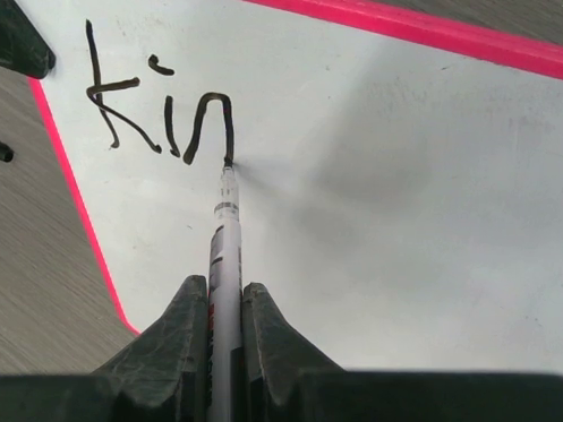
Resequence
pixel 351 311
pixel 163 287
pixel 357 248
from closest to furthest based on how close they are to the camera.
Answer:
pixel 357 248 → pixel 351 311 → pixel 163 287

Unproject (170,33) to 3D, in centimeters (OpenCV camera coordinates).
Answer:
(-3.5, -5.6, 15.3)

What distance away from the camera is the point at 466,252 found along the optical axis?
0.181m

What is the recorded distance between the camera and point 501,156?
0.147 metres

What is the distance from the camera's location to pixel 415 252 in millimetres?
190

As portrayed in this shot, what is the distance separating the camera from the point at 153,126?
0.613 feet

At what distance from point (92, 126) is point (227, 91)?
7.0 centimetres

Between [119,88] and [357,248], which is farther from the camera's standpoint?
[357,248]

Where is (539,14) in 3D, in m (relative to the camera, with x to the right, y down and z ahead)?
(0.172, -0.132, 0.348)

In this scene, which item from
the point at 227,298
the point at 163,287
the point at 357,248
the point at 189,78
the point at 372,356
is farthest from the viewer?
the point at 163,287

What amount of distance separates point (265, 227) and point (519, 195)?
0.320ft

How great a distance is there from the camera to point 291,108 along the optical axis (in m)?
0.160

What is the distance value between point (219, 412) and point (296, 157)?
0.340 ft

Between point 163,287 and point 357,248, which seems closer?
point 357,248

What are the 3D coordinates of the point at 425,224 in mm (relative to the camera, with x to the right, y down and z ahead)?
(50, 5, 178)

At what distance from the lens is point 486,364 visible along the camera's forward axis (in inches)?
9.00

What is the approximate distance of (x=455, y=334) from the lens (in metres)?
0.220

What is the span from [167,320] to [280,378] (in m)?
0.039

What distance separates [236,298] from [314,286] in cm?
11.0

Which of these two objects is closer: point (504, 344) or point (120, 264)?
point (504, 344)

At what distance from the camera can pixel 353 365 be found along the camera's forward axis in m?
0.278

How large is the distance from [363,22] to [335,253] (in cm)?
10.2

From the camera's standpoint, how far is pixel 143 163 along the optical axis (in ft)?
0.676
